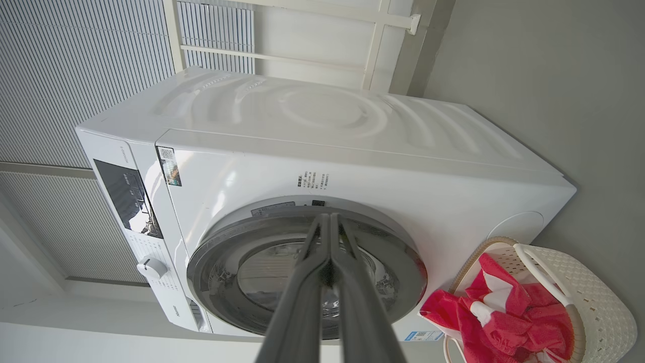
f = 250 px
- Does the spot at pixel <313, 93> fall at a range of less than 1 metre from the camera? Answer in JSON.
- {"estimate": true}
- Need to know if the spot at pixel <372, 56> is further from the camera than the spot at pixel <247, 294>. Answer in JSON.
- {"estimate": true}
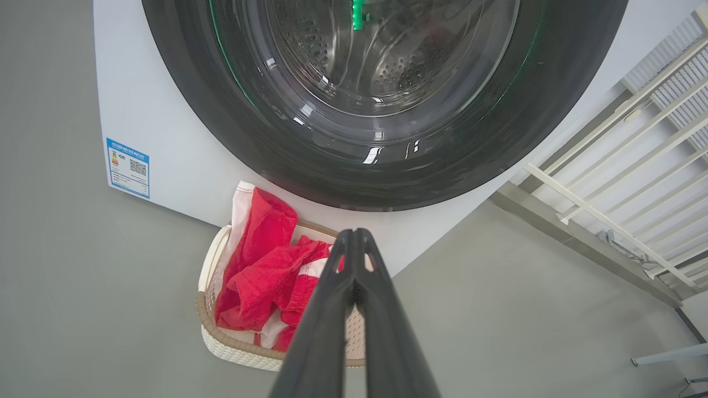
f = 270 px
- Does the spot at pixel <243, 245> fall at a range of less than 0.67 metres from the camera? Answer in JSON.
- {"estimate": true}
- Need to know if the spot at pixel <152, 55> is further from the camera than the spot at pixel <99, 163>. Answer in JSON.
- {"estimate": false}
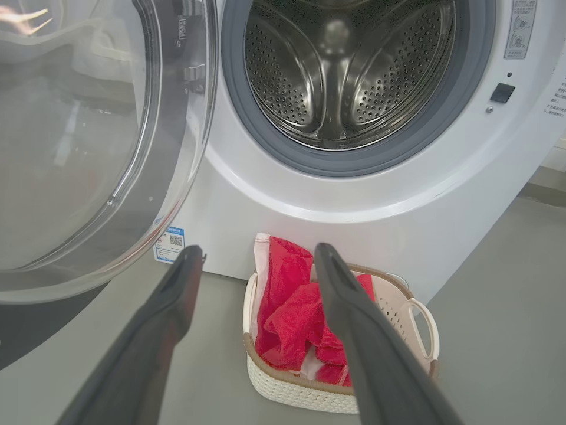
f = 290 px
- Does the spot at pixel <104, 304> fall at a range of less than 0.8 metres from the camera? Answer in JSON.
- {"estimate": true}
